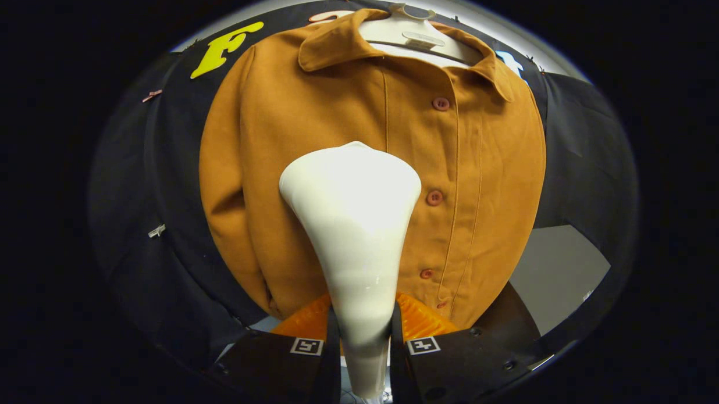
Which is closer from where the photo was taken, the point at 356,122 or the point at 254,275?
the point at 356,122

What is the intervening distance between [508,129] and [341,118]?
6.88 inches

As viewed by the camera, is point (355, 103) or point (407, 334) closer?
point (407, 334)

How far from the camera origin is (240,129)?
12.7cm

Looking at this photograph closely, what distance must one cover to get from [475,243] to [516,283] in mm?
158

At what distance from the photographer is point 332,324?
8.2 centimetres

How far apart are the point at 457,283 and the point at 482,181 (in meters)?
0.146

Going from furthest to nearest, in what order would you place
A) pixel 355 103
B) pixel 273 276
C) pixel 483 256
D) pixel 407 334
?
pixel 483 256
pixel 273 276
pixel 355 103
pixel 407 334

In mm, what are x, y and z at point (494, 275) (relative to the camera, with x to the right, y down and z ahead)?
(189, 115, 199)

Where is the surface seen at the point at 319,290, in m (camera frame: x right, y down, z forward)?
(-0.042, 0.102, 0.169)

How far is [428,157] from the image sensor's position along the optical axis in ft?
0.485

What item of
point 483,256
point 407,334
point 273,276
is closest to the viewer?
point 407,334

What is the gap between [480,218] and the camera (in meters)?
0.171

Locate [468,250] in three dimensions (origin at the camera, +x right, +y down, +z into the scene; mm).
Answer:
(121, 60, 181)

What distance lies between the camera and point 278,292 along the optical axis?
168 millimetres

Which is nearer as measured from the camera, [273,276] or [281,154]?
[281,154]

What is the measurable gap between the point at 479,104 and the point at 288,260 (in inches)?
9.72

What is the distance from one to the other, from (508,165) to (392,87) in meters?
0.149

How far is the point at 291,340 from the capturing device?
0.058 meters

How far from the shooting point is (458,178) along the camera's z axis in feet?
0.507

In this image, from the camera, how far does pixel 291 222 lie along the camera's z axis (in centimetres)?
14.7

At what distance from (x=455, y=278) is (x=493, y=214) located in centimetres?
9.9

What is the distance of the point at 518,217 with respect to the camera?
174 mm
